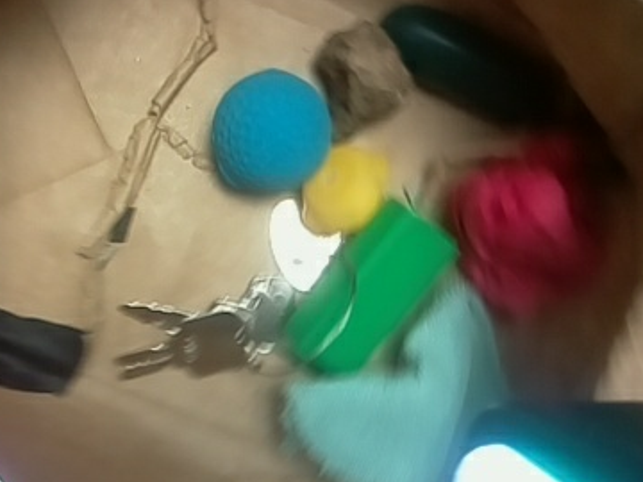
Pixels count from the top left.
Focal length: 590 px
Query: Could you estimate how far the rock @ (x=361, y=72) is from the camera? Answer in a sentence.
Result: In this image, the depth of the rock @ (x=361, y=72) is roughly 20.9 cm.
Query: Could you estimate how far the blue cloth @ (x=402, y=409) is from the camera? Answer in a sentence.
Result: In this image, the depth of the blue cloth @ (x=402, y=409) is roughly 20.2 cm.
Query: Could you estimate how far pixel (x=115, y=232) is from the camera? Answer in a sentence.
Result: In this image, the depth of pixel (x=115, y=232) is roughly 21.0 cm.
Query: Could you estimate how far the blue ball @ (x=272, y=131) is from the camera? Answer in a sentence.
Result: In this image, the depth of the blue ball @ (x=272, y=131) is roughly 19.5 cm.
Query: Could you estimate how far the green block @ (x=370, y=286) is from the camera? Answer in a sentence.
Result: In this image, the depth of the green block @ (x=370, y=286) is roughly 20.8 cm.
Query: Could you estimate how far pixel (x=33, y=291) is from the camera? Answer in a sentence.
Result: In this image, the depth of pixel (x=33, y=291) is roughly 20.1 cm.
